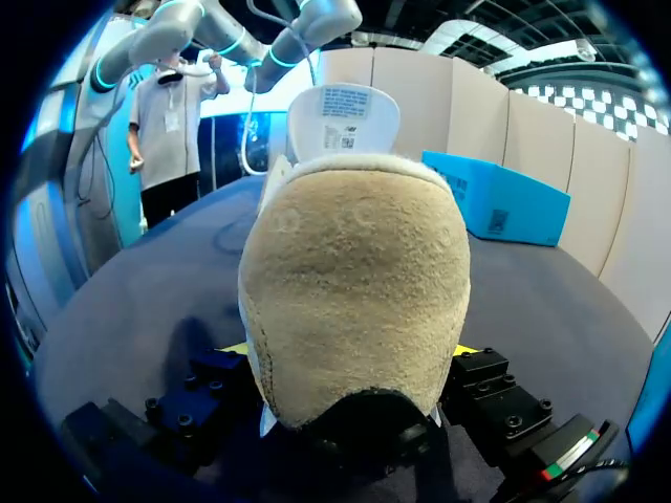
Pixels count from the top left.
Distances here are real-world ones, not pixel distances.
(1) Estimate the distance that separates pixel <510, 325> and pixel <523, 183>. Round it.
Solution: 30 centimeters.
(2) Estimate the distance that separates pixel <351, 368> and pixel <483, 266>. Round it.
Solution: 28 centimeters.
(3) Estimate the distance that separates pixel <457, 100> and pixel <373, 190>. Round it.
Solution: 202 centimeters.
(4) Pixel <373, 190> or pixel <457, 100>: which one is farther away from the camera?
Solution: Pixel <457, 100>.
